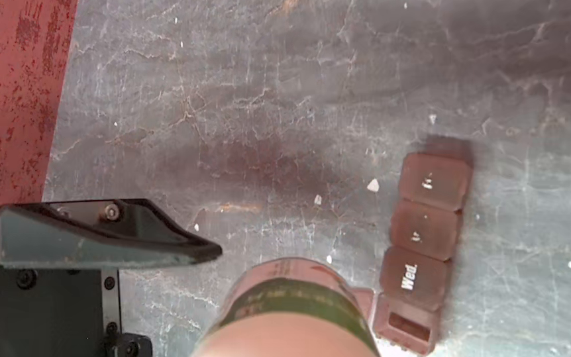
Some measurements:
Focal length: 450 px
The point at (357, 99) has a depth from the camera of 33.7 cm.
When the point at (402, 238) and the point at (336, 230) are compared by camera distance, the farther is the point at (336, 230).
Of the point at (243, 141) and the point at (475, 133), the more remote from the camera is the point at (243, 141).
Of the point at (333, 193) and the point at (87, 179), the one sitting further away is the point at (87, 179).
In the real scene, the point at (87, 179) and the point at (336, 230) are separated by 37.5 cm, point to point.
